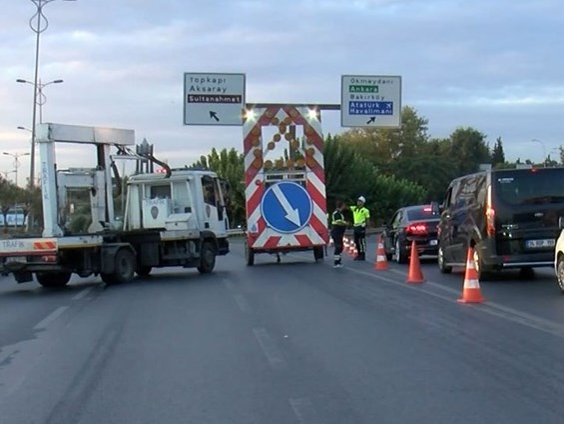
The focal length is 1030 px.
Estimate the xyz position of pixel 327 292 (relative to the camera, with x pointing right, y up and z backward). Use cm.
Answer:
(81, -142, -1820)

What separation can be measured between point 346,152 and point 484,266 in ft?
172

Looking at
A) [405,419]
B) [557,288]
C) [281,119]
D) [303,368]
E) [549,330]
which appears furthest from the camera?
[281,119]

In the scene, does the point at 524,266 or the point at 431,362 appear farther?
the point at 524,266

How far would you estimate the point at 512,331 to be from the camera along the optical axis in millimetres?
11672

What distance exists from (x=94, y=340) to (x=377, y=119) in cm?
3128

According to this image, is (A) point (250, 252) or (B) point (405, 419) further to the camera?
(A) point (250, 252)

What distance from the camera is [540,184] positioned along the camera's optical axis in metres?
18.6

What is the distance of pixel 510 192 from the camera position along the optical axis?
18.5 metres

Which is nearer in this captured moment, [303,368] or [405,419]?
[405,419]

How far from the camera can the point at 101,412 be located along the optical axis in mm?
8042

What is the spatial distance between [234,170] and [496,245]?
4841 centimetres

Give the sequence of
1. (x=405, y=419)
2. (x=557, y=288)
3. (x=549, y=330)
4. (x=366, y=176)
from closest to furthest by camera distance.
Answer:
1. (x=405, y=419)
2. (x=549, y=330)
3. (x=557, y=288)
4. (x=366, y=176)

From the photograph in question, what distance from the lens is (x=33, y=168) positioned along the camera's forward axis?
49.2 metres

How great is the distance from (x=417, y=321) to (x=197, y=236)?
12.4m

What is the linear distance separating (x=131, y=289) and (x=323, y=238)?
292 inches

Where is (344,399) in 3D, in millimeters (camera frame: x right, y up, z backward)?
(493, -1473, -8084)

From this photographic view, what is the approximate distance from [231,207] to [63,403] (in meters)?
22.5

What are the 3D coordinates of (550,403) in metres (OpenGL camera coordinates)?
(2.00, -1.43, -7.53)

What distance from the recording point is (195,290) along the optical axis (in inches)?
792

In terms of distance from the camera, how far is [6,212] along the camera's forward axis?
7507 centimetres

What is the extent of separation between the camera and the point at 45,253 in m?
21.0

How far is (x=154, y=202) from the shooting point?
25136 mm
